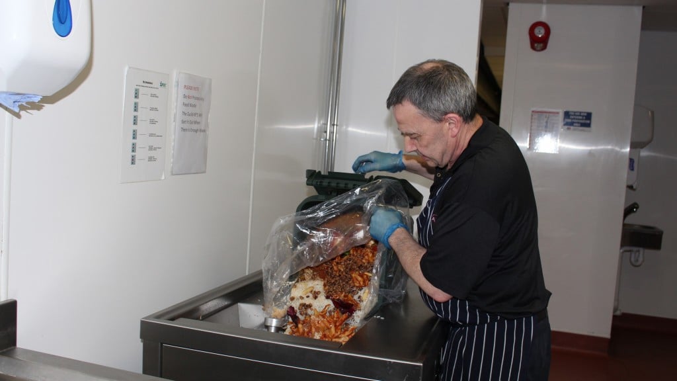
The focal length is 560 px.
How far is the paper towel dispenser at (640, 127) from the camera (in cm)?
440.2
